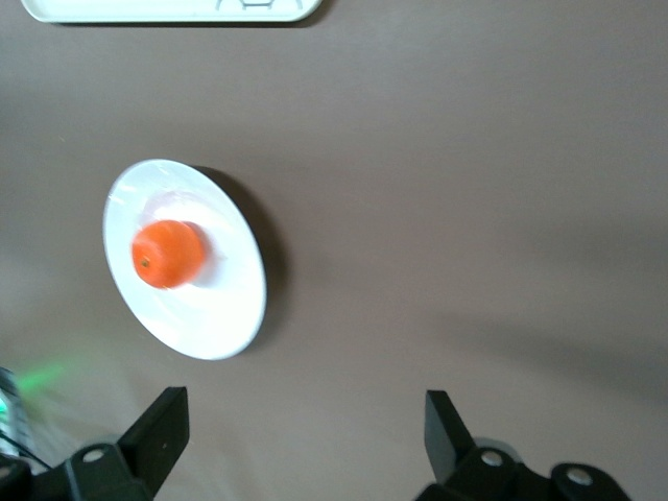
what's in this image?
A round orange fruit sits on a white plate on a grey-brown surface, with black gripper fingers at the bottom and part of a white object at the top edge.

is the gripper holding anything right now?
No, it's empty.

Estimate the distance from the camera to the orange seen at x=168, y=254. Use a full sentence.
The distance from the camera to the orange seen at x=168, y=254 is 406 mm.

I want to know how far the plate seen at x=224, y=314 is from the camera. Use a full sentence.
Looking through the camera, the plate seen at x=224, y=314 is about 456 mm away.

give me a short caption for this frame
An orange fruit on a white plate, seen from above by a gripper camera.

